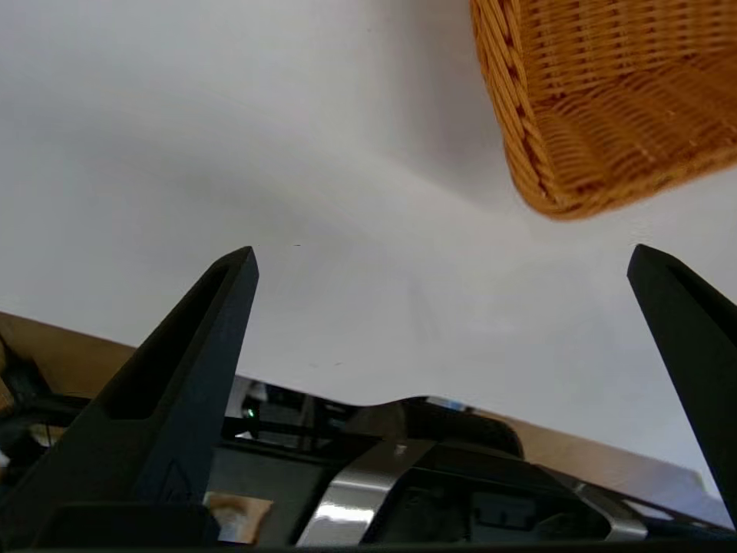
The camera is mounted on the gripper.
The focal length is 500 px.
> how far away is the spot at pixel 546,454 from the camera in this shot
421 millimeters.
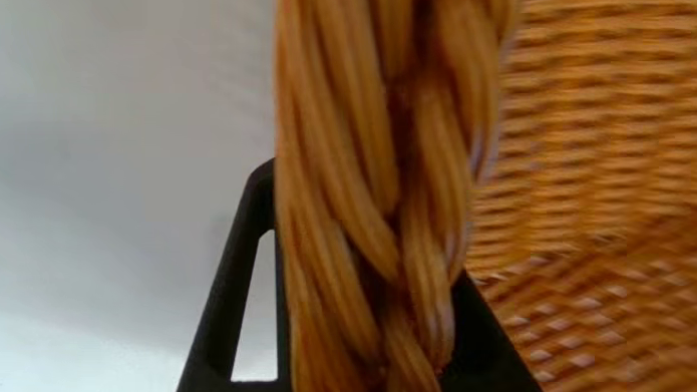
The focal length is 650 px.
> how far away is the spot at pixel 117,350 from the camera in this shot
212 millimeters.
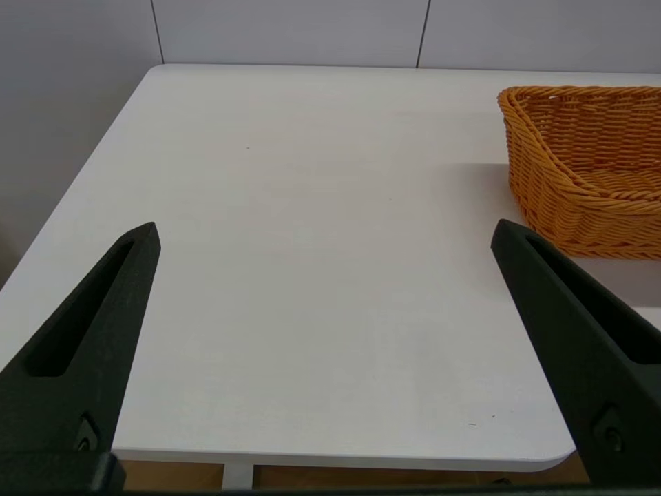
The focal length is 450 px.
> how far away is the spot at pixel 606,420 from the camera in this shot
80 millimeters.
